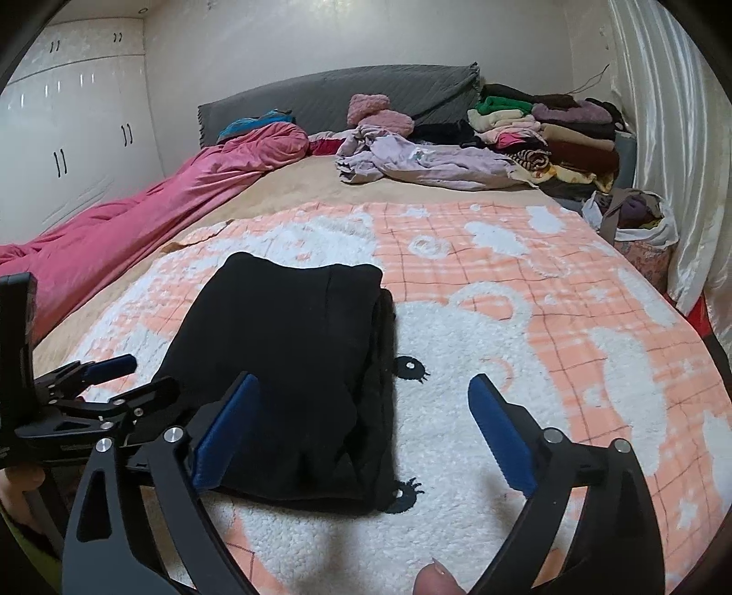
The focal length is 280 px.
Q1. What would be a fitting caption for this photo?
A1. A gripper faces a folded black garment on a bed.

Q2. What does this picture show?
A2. A gripper with blue pads reaches over a bed where a folded black garment lies on a peach-and-white blanket, with piles of clothes and a grey headboard behind.

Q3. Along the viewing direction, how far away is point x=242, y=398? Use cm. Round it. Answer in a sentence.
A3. Point x=242, y=398 sits about 10 cm away.

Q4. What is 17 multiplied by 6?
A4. 17 multiplied by 6 is 102.

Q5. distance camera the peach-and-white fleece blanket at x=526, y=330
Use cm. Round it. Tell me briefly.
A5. About 25 cm from the camera.

